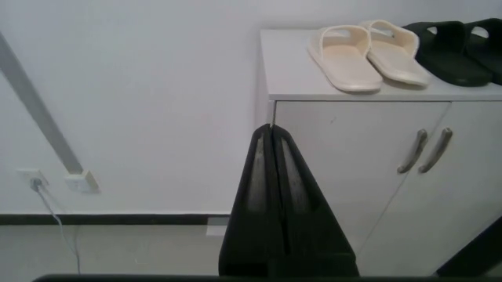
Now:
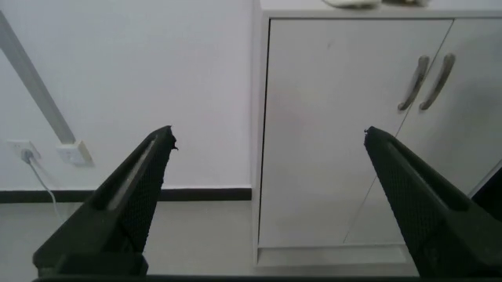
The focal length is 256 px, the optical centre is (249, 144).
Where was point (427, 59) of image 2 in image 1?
[425, 132]
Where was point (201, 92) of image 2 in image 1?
[206, 129]
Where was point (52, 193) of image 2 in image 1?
[57, 216]
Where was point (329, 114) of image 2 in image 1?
[331, 176]
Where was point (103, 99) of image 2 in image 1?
[111, 135]
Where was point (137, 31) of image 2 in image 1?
[145, 75]
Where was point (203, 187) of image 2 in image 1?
[206, 213]
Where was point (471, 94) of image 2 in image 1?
[468, 159]
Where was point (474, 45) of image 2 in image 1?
[471, 120]
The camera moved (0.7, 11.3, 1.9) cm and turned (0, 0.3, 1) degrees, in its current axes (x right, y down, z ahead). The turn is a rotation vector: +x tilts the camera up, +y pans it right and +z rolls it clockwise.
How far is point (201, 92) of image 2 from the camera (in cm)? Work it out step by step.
In image 1: (206, 129)
Lens distortion: small
Without the rotation = (206, 129) rotated by (0, -0.3, -1) degrees = (204, 130)
Parallax in y = 130 - 92 = 38 px
Pixels from centre = 130 - 144 = -14 px
Depth = (focal length × move down - pixels from centre × move ahead) / parallax = (256 × 11.3 - (-14) × 1.9) / 38 = (2892.8 - (-26.6)) / 38 = 2919.4 / 38 = 76.8 cm
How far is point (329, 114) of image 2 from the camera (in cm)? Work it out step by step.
In image 1: (331, 176)
Lens distortion: small
Without the rotation = (331, 176) rotated by (0, -0.3, -1) degrees = (330, 175)
Parallax in y = 175 - 114 = 61 px
Pixels from centre = 175 - 144 = 31 px
Depth = (focal length × move down - pixels from centre × move ahead) / parallax = (256 × 11.3 - 31 × 1.9) / 61 = (2892.8 - 58.9) / 61 = 2833.9 / 61 = 46.5 cm
